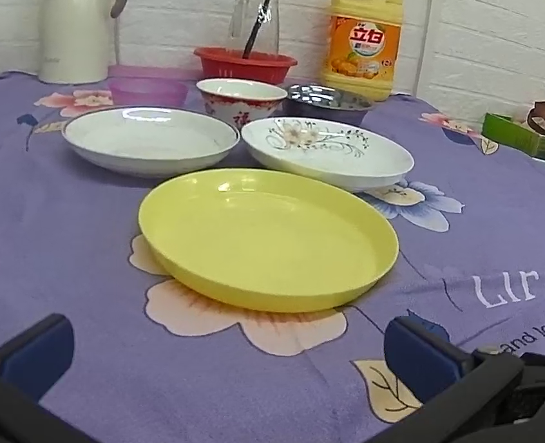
- Camera-to-point at (491, 109) range? Give it in millimeters. Tell me briefly.
- Around 1116 mm.
- Which is closer to where the photo was taken from, the point at (524, 399) or the point at (247, 226)? Tell me briefly.
- The nearer one is the point at (524, 399).
- What's the additional depth of the point at (269, 22) compared with the point at (139, 434)? Give it in millimeters. Tell me briefly.
- Looks like 585 mm.
- How far is the point at (269, 22) away from the point at (247, 226)? Give it in millimeters. Tell me briefly.
- Close to 532 mm.
- For the point at (544, 49) and the point at (29, 197), which is farther from the camera? Tell me briefly.
- I think the point at (544, 49).
